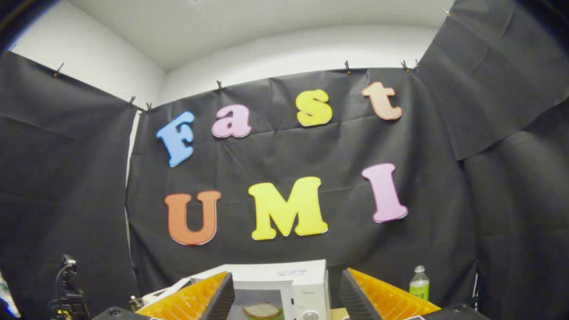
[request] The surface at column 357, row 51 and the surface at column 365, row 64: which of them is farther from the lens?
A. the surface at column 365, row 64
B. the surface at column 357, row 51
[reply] B. the surface at column 357, row 51
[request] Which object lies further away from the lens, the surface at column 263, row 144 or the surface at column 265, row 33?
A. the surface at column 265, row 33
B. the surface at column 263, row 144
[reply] A. the surface at column 265, row 33
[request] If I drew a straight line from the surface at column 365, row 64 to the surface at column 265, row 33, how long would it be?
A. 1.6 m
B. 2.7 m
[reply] A. 1.6 m
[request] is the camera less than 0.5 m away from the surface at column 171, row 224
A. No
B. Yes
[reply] A. No
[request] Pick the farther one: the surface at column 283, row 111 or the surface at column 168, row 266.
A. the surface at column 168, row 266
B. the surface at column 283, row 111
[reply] B. the surface at column 283, row 111
